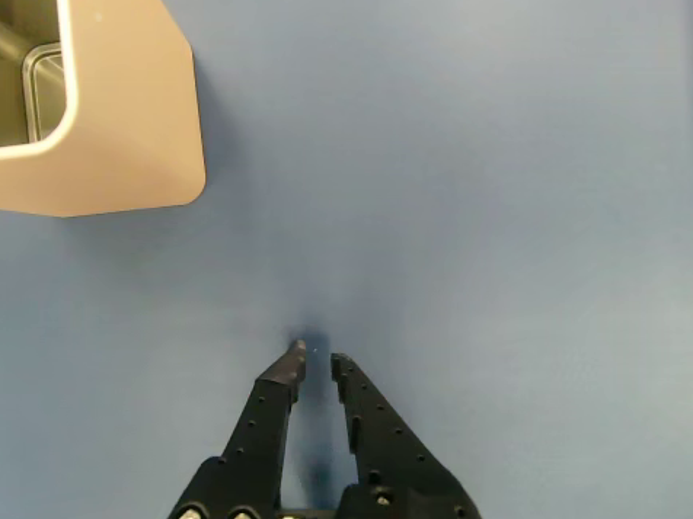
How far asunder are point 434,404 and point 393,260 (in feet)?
0.219

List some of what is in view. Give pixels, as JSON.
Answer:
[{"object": "container", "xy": [130, 133]}]

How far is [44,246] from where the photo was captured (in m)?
0.155

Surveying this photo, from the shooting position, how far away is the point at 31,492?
0.492 ft

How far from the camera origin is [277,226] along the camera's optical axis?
161 millimetres

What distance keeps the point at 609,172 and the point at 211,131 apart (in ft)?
0.577

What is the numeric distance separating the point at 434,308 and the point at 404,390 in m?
0.039

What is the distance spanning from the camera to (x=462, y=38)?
0.168 meters

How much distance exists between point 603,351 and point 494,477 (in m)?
0.073

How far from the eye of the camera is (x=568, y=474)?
164 millimetres

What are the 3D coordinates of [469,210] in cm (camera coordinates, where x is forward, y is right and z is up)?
(16.6, 5.3, 2.1)

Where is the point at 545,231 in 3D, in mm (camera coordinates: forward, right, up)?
(167, 85, 11)

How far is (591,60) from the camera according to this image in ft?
0.561

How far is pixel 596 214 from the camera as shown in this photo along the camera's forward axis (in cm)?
16.9

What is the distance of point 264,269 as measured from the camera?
16.0 cm
